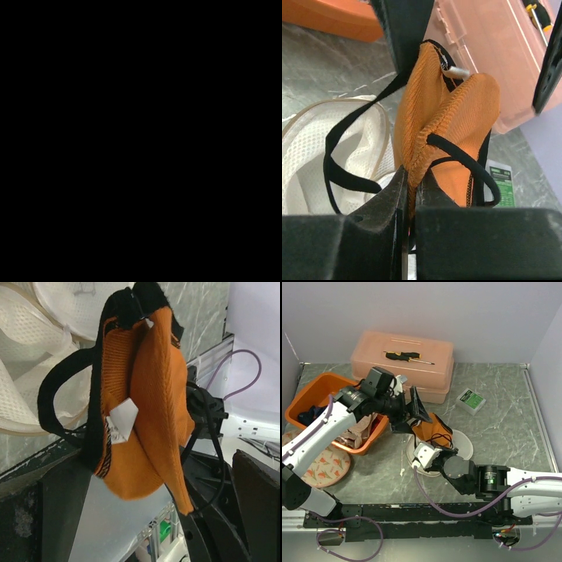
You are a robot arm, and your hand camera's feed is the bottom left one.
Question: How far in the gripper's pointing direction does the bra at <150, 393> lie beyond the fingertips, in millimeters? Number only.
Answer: 12

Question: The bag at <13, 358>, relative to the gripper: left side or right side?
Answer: left

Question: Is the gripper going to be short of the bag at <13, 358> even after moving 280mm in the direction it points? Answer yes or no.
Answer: no

